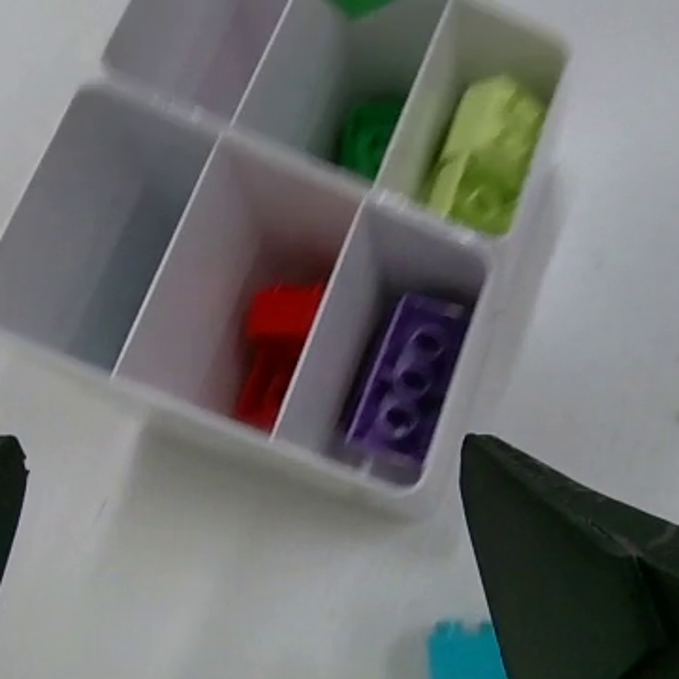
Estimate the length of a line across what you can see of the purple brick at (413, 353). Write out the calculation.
True span ≈ 6.5 cm
Edge pixels: (380, 456), (432, 297)
Span in the image = √((432 − 380)² + (456 − 297)²) = 167 px
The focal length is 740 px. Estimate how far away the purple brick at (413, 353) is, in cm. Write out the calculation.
Distance = focal length × true span / span in the image = 740 × 6.5 / 167 = 28.8 cm
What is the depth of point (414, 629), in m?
0.292
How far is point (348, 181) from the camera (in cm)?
25.7
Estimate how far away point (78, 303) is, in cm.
28.1
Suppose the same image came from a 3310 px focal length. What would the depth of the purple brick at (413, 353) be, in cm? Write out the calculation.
Distance = focal length × true span / span in the image = 3310 × 6.5 / 167 = 128.8 cm
